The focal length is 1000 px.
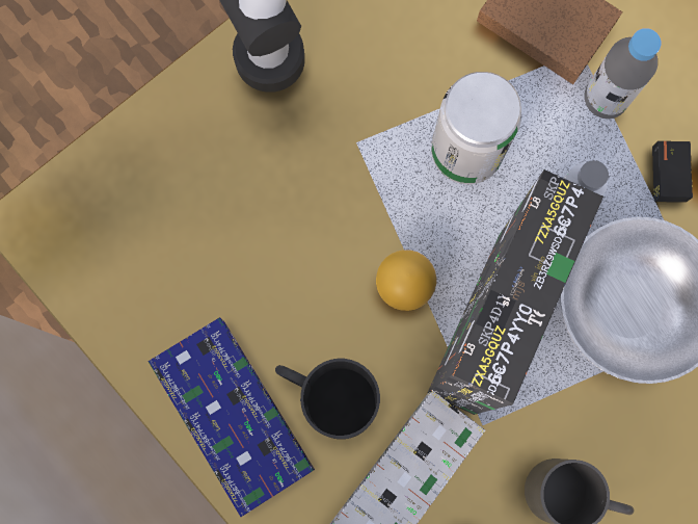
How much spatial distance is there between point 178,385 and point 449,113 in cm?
40.4

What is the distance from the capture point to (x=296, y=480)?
3.471ft

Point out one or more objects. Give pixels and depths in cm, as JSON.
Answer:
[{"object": "box", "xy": [553, 29], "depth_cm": 115.5}, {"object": "bowl", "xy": [644, 300], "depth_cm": 112.4}]

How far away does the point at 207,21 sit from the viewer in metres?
2.074

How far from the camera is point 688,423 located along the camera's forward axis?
1.104m

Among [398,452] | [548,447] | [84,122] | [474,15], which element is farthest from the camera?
[84,122]

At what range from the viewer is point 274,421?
42.09 inches

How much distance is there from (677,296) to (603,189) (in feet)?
0.535

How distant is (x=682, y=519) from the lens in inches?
42.73

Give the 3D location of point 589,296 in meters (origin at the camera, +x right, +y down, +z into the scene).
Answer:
(0.272, 0.039, 1.123)

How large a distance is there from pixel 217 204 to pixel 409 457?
14.29 inches

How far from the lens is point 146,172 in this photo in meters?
1.159

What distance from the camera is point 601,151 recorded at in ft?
3.805

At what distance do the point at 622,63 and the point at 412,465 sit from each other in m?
0.471

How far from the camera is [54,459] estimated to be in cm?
114.7

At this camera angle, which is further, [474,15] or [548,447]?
[474,15]

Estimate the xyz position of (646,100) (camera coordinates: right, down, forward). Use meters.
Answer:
(0.352, -0.191, 1.172)

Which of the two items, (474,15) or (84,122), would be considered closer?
(474,15)
